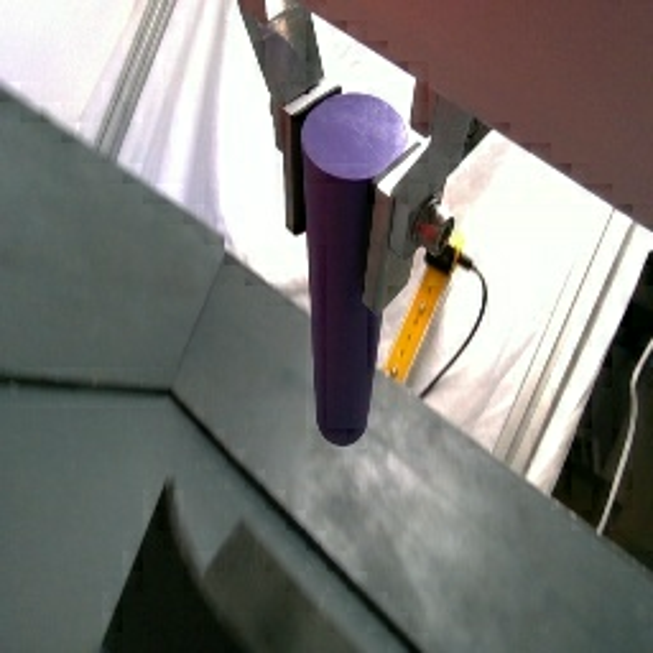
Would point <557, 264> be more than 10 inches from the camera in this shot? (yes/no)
Yes.
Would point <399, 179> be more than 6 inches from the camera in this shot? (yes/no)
No.
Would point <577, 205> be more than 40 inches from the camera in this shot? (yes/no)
No.
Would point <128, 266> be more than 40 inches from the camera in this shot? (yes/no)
No.
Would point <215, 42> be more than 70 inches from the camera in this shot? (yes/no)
No.
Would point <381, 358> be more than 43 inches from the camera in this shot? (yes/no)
No.
